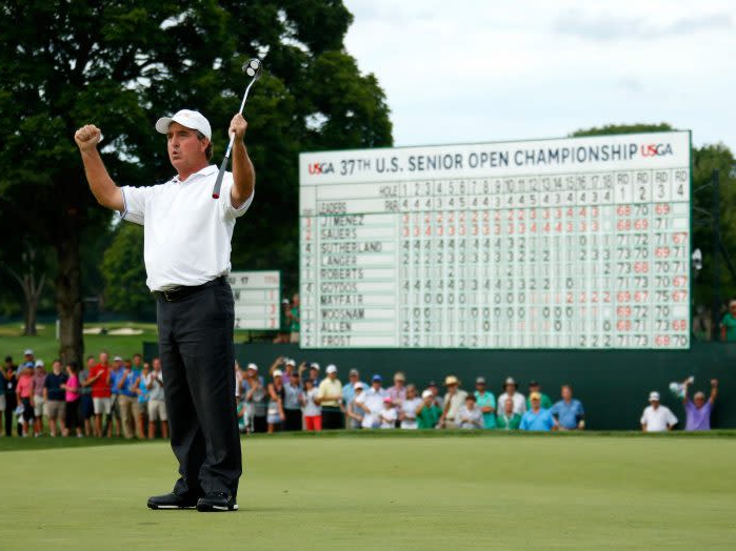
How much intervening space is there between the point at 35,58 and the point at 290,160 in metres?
7.10

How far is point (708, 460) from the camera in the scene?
1207 cm

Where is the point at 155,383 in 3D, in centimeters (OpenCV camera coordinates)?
(-449, 228, 2710)

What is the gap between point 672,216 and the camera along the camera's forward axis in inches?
917

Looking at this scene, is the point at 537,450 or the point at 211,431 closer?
the point at 211,431

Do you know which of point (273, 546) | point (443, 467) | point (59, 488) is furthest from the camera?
point (443, 467)

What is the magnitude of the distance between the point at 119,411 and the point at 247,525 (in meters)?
23.0

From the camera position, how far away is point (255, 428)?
26.0m

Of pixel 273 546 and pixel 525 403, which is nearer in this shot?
pixel 273 546

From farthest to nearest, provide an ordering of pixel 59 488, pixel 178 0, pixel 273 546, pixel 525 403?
1. pixel 178 0
2. pixel 525 403
3. pixel 59 488
4. pixel 273 546

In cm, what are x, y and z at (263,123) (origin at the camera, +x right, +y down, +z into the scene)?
(-265, -387, 3261)

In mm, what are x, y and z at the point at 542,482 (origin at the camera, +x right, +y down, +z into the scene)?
(1514, 1793, 11133)

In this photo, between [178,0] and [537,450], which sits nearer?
[537,450]

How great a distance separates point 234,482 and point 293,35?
33.7 m

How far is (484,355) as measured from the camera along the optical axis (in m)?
25.1

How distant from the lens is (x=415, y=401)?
23.5m

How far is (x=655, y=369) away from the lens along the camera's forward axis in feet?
79.1

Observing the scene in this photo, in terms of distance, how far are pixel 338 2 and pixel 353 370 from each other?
1878 cm

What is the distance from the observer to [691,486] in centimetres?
1062

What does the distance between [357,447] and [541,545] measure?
930 centimetres

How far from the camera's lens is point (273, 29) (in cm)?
3686

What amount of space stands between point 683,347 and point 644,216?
8.22 ft

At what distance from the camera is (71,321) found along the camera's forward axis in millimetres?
33834
